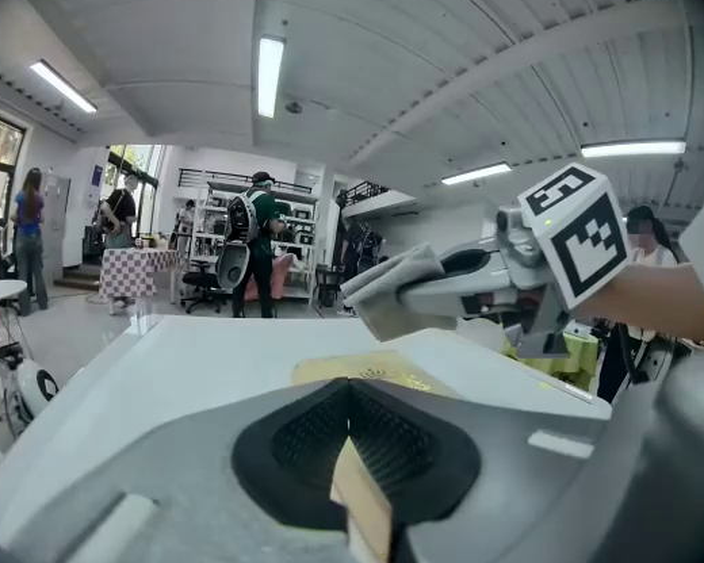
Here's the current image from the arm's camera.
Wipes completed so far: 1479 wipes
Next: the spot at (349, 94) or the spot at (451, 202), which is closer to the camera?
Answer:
the spot at (349, 94)
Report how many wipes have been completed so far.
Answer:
So far, 1479 wipes have been completed.
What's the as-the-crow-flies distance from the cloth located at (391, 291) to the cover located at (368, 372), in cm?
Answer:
12 centimeters
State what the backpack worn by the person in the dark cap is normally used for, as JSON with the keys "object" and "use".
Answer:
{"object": "backpack", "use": "carrying belongings on the back"}
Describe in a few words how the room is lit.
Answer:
Bright overhead strip lights plus window daylight
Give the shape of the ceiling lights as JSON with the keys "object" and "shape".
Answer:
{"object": "ceiling lights", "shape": "long rectangle"}
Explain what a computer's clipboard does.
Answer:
It temporarily holds copied or cut data so that it can be pasted elsewhere.
